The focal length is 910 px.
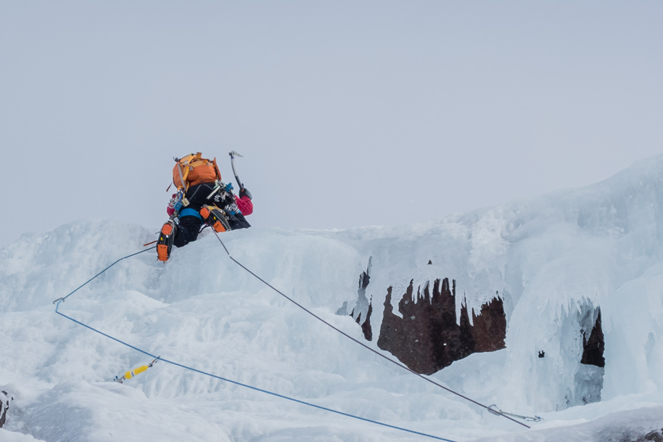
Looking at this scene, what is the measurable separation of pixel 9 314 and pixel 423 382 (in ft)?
19.5

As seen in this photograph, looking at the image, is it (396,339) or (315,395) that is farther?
(396,339)

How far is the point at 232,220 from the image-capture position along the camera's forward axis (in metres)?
16.9

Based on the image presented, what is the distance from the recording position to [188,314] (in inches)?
504

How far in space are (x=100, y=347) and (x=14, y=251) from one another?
529 centimetres

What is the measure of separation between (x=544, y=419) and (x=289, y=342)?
4149mm

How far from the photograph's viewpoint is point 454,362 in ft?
44.2

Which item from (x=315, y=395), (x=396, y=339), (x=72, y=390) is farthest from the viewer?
(x=396, y=339)

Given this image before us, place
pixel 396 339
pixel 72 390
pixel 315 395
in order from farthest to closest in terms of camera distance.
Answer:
1. pixel 396 339
2. pixel 315 395
3. pixel 72 390

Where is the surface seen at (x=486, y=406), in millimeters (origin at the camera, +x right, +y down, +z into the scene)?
(1821, 2171, 10431)

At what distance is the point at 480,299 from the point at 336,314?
2.23 metres

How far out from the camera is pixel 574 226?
13642 millimetres

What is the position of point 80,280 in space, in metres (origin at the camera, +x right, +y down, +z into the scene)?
(-4.24, 1.04, 15.67)

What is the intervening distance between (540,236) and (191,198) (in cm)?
642

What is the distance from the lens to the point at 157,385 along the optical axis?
11.3 m

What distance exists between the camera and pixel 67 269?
15.9 meters

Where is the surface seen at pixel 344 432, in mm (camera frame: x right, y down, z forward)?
(132, 2081, 8762)

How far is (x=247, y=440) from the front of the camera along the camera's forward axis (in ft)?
30.2

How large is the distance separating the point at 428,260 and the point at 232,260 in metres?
3.19

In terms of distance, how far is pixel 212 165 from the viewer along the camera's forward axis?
17.2 metres

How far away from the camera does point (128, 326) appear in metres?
12.5

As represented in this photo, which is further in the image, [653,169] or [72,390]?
[653,169]
